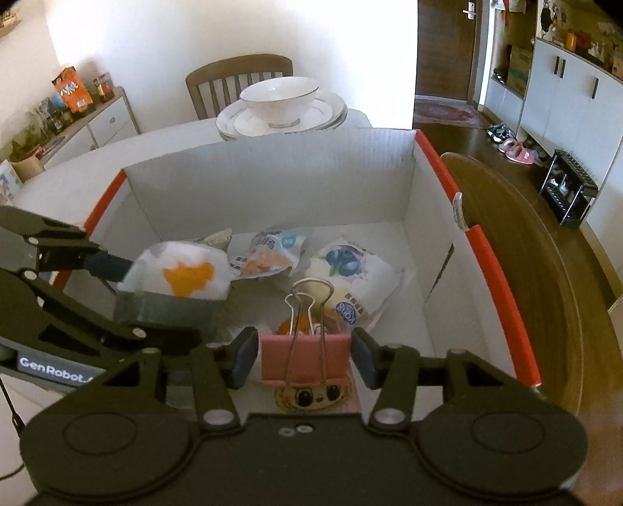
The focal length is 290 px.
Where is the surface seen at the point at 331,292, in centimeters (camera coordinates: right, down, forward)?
(1.8, 1.8, 19.8)

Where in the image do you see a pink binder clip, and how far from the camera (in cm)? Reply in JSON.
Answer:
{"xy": [303, 356], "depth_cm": 13.6}

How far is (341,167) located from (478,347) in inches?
7.15

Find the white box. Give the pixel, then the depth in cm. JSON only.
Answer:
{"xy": [272, 187], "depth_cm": 25.9}

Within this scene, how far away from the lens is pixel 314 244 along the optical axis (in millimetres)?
285

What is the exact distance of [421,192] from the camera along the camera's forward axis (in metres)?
0.220

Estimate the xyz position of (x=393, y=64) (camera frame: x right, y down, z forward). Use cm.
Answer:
(35.5, -80.6, 91.7)

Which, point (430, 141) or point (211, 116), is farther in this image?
point (430, 141)

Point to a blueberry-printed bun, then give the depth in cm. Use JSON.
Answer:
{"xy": [350, 273], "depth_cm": 20.5}

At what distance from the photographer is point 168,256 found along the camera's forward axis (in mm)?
170

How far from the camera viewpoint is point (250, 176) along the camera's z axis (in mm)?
250

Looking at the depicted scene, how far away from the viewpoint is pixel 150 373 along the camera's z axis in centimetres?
7.0

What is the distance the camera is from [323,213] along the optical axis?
0.283m

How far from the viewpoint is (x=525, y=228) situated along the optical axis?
243 mm

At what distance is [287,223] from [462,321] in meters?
0.196

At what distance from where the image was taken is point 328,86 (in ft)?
3.369

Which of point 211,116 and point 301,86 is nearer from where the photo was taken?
point 301,86

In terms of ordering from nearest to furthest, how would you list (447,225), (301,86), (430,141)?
1. (447,225)
2. (301,86)
3. (430,141)

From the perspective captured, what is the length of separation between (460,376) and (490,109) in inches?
119.44

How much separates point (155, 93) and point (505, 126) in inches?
98.62
